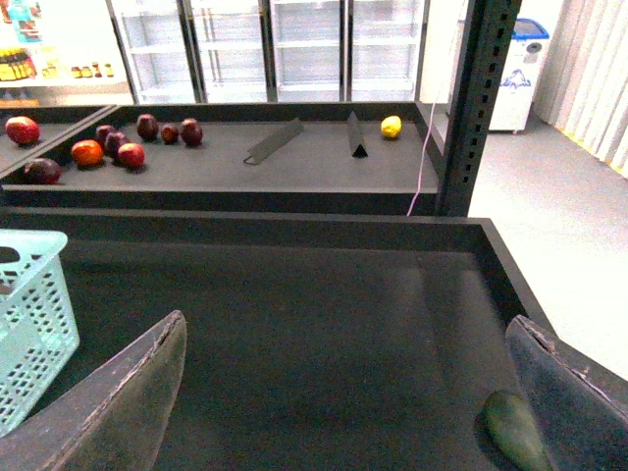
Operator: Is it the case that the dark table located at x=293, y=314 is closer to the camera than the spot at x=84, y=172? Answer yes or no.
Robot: Yes.
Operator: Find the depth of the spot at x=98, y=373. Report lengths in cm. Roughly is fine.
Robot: 7 cm.
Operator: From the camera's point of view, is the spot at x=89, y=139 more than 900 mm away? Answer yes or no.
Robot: Yes.
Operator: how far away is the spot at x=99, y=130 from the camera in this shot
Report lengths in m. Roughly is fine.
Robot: 1.30 m.
